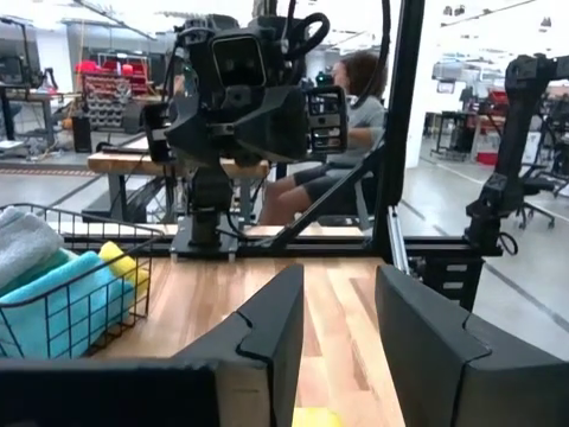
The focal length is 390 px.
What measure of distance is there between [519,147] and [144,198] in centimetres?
205.2

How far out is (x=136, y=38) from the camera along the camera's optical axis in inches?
197.33

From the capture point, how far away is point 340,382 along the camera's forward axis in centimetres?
45.8

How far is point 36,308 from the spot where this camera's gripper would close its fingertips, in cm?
41.2

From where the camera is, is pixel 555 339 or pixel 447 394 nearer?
pixel 447 394

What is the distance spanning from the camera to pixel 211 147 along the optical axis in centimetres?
36.0

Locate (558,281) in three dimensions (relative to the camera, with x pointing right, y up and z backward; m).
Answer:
(2.090, -0.519, -2.757)

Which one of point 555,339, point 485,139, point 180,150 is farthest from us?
point 485,139

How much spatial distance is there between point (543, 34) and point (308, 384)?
6.333m

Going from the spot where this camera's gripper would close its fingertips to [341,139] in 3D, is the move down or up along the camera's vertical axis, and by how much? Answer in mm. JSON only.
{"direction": "up", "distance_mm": 87}

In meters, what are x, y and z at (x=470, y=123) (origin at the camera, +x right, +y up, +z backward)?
(2.731, 1.317, -5.463)

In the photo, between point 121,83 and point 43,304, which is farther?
point 121,83

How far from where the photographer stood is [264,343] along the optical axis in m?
0.062

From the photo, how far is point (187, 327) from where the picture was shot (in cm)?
55.7

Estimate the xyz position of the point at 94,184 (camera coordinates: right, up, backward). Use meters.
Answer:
(-2.095, 0.321, -4.390)

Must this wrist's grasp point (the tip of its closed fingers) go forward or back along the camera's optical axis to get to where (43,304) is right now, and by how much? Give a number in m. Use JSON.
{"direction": "forward", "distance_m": 0.305}

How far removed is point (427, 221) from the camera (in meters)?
3.519

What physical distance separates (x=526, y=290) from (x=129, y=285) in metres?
2.895

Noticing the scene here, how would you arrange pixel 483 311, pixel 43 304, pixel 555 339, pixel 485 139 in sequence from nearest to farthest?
pixel 43 304, pixel 555 339, pixel 483 311, pixel 485 139

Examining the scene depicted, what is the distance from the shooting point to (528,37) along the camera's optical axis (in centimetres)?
507.1

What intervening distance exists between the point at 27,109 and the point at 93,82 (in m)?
1.286

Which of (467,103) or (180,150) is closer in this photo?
(180,150)

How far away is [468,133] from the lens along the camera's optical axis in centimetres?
549.6

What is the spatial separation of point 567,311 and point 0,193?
4.926m

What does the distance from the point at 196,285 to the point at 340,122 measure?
0.445m

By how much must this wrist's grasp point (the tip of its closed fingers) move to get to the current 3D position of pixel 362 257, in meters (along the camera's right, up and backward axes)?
(0.150, -0.075, -0.709)

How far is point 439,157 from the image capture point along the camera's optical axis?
224.72 inches
